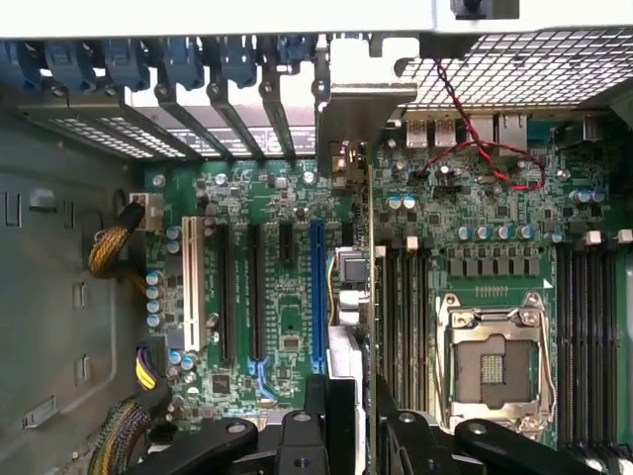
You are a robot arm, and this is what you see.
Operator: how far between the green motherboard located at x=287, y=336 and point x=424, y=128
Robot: Roughly 16.2 cm
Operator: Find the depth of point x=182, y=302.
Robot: Roughly 26.1 cm
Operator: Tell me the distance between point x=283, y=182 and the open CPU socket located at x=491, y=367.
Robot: Roughly 18.6 cm
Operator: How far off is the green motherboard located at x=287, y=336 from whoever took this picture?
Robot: Roughly 26.1 cm
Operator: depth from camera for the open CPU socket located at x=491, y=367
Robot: Roughly 26.0 cm
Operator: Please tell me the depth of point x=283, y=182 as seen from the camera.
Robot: Roughly 25.9 cm
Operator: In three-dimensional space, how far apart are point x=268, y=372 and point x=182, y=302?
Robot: Roughly 7.5 cm
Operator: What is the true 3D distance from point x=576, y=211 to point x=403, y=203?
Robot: Roughly 11.8 cm
